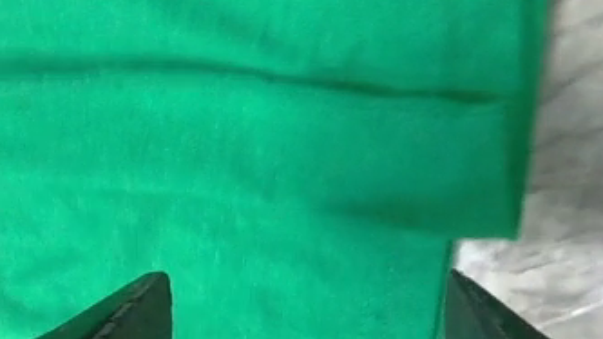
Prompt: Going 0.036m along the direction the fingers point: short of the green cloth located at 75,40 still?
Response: yes

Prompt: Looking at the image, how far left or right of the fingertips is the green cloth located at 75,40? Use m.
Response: left 0.062

